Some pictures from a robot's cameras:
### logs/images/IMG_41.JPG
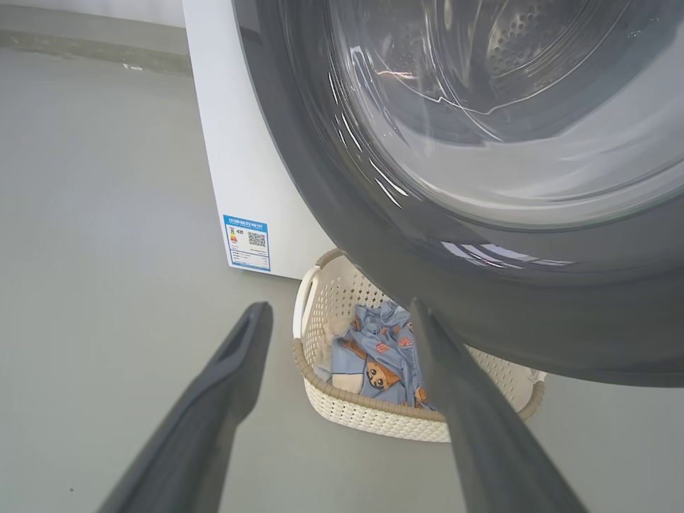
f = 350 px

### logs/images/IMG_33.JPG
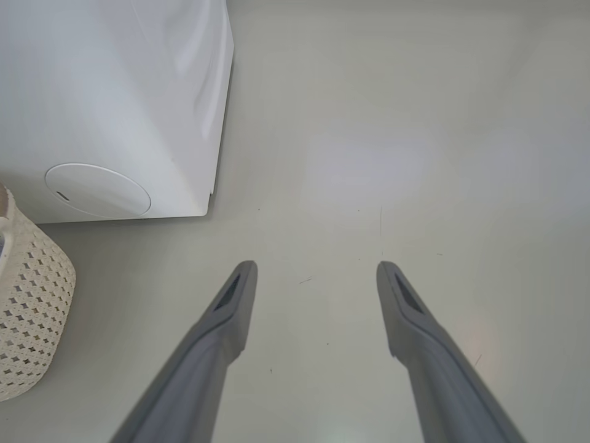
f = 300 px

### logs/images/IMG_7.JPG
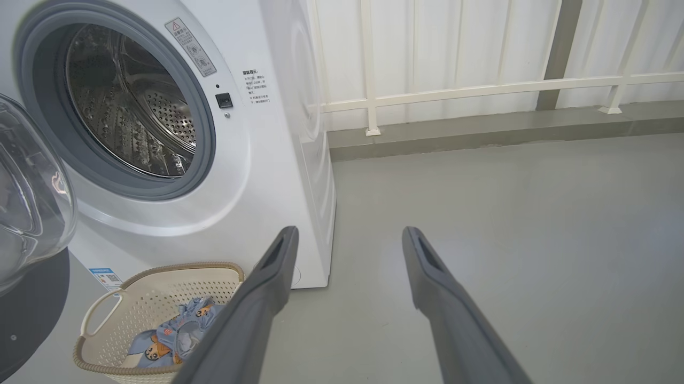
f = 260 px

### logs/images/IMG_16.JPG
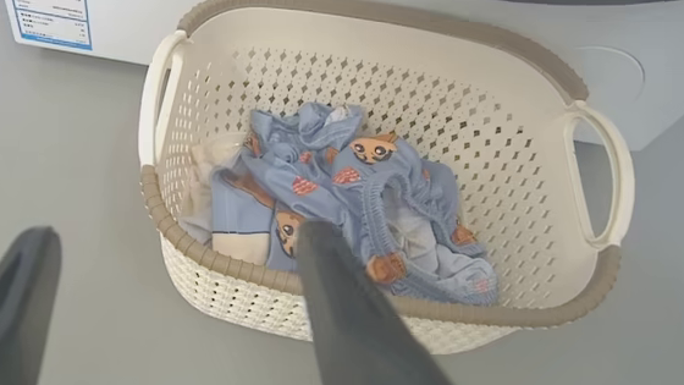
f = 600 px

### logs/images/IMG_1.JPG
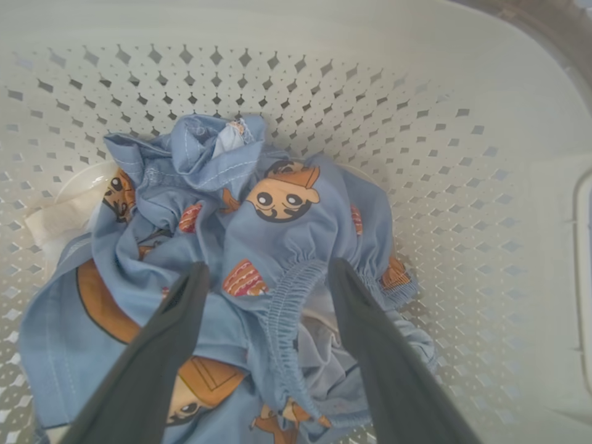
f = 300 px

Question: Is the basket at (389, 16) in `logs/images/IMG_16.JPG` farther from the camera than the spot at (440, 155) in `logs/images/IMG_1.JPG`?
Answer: Yes

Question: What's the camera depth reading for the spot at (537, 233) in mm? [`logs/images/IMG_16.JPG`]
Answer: Approximately 452 mm

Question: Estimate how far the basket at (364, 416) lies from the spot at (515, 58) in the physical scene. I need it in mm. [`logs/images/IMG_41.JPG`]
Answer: Approximately 409 mm

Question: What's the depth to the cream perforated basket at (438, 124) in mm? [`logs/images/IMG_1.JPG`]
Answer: Approximately 158 mm

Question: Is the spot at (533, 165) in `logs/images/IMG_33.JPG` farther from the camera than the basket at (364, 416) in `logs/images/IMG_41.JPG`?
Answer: Yes

